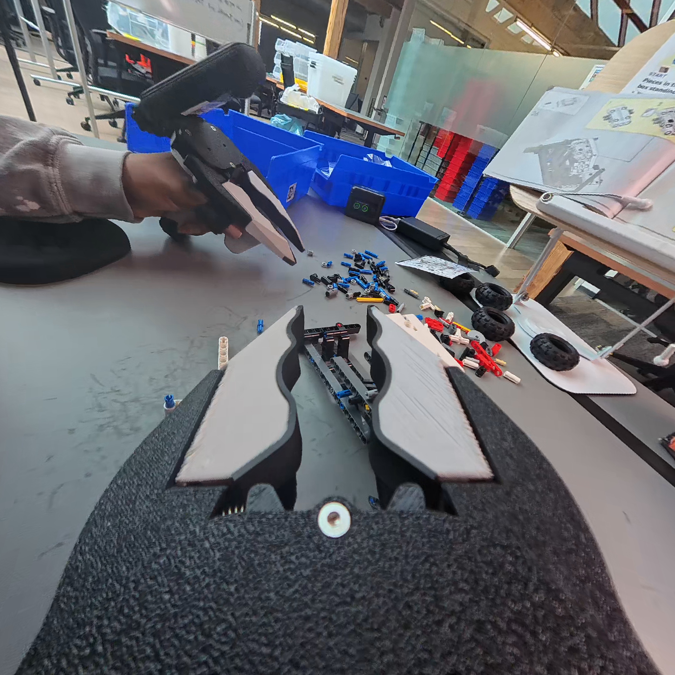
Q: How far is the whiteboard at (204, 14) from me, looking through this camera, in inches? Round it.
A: Depth: 67 in.
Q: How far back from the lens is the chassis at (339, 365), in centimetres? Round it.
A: Depth: 21 cm.
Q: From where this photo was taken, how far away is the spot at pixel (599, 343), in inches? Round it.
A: Approximately 88 in.
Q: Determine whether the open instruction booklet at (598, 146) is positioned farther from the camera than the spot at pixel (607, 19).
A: no
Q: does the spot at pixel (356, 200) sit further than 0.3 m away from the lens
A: yes
